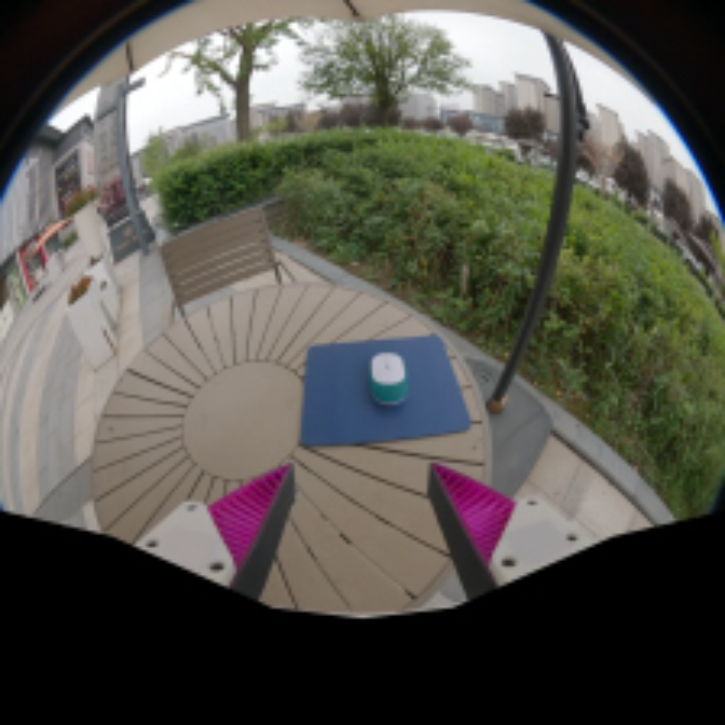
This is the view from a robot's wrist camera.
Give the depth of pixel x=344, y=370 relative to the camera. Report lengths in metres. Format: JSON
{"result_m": 0.488}

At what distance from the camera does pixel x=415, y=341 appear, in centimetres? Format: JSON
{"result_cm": 53.0}

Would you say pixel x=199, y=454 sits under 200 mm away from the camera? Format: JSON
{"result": false}

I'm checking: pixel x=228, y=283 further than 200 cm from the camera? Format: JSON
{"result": false}

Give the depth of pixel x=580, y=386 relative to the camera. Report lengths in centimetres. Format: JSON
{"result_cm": 101.6}

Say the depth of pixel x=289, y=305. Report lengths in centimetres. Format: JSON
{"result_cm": 63.3}

